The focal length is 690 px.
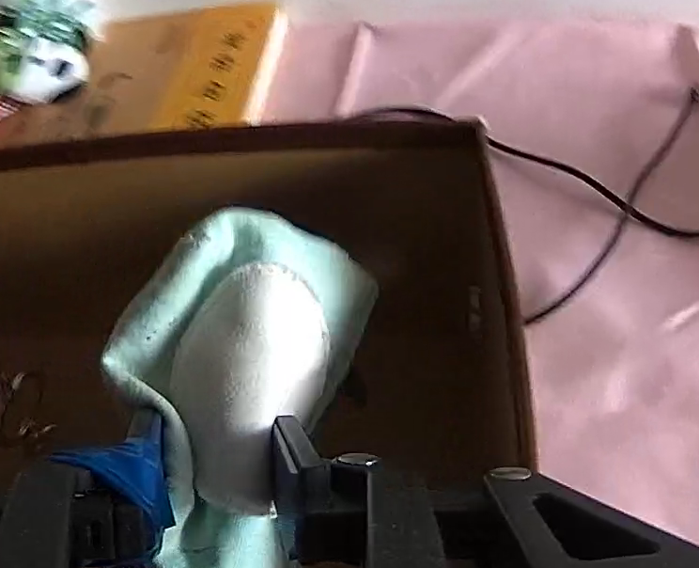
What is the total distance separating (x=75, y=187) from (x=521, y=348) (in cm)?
16.8

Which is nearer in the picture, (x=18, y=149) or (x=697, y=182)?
(x=18, y=149)

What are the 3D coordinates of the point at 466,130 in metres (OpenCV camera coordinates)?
(0.038, -0.047, 0.216)

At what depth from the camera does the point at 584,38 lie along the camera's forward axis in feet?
1.400

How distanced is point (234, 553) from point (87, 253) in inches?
6.82

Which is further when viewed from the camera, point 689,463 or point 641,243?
point 641,243

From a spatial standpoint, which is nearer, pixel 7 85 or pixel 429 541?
pixel 429 541

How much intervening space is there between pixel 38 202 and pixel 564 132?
0.274 m

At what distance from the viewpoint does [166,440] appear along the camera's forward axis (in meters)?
0.129

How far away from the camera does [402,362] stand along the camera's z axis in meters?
0.283

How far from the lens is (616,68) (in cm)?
40.4

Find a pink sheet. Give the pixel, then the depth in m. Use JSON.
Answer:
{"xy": [640, 356], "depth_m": 0.279}

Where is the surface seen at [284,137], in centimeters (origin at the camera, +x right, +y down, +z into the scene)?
(-2.1, -4.7, 22.4)

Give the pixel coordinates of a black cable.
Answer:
(626, 206)

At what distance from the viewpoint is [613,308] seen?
29.6 centimetres

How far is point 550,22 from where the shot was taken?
0.441 meters

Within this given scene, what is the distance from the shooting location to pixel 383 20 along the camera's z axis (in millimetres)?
460

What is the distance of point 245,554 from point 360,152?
0.453 feet

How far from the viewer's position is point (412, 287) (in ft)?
0.895
